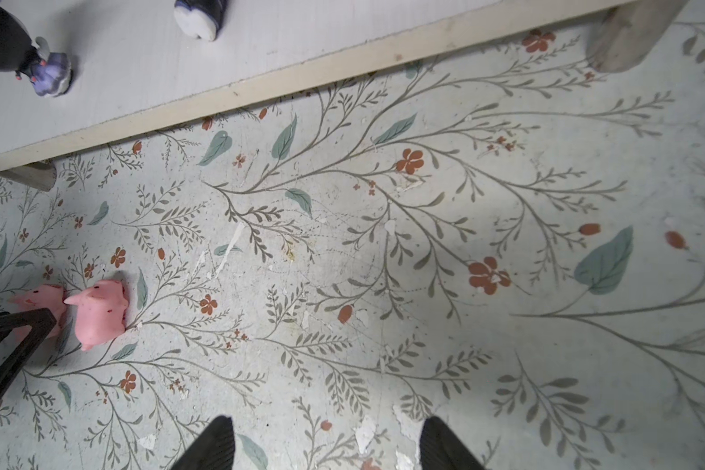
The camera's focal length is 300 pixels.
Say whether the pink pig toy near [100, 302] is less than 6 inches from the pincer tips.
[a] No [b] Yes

[a]

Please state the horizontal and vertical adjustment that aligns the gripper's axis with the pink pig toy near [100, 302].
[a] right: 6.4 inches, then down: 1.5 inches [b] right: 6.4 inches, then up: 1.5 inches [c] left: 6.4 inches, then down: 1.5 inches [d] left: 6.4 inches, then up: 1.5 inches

[c]

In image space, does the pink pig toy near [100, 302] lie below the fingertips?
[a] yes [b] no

[b]

